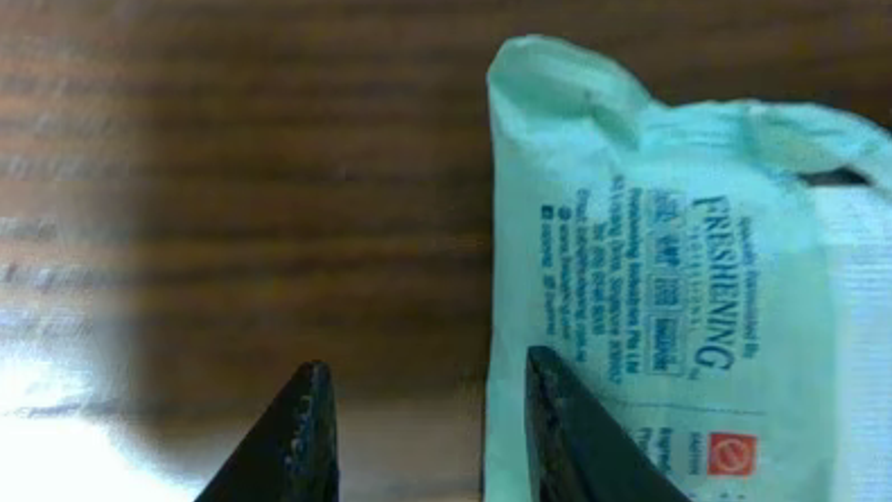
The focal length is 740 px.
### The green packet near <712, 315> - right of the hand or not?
Yep

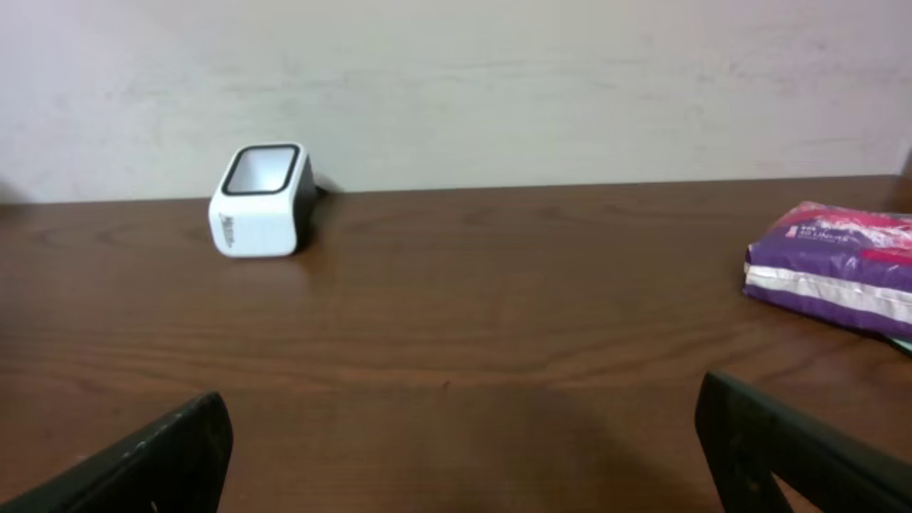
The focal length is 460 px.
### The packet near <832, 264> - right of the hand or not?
Yep

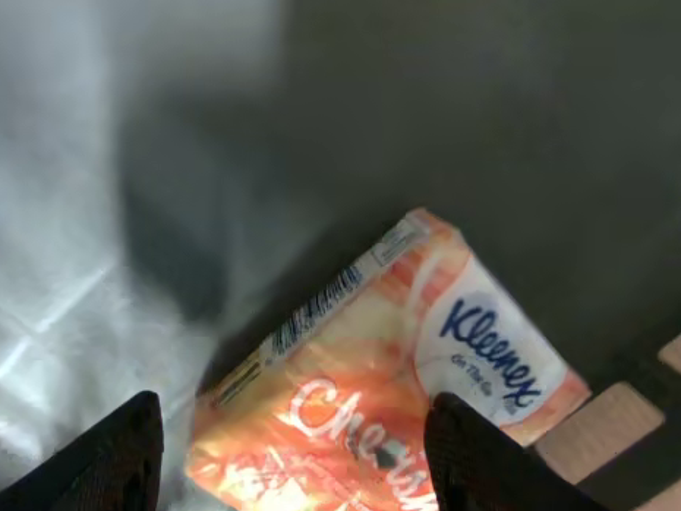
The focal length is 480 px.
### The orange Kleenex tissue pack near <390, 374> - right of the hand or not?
Yep

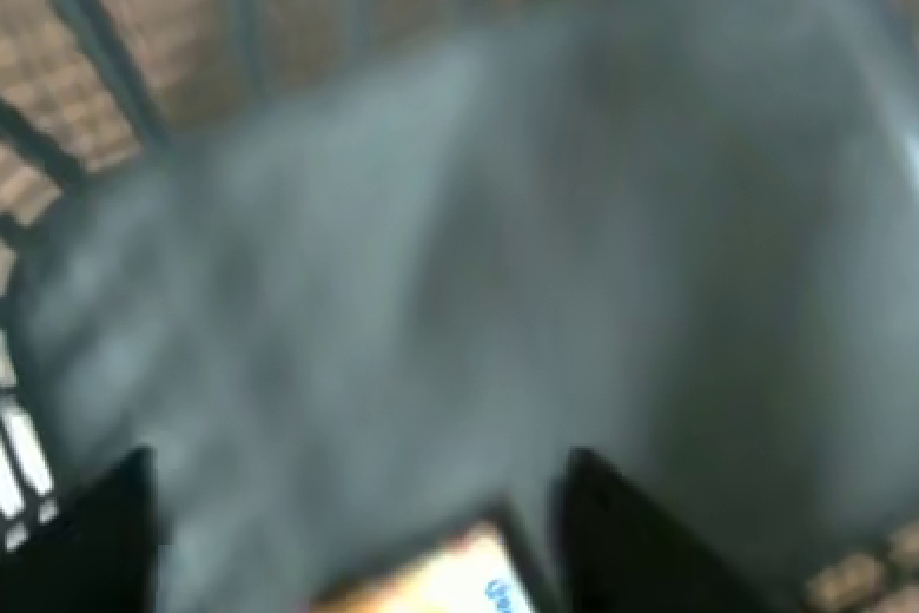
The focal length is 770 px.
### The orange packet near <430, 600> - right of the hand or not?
Yep

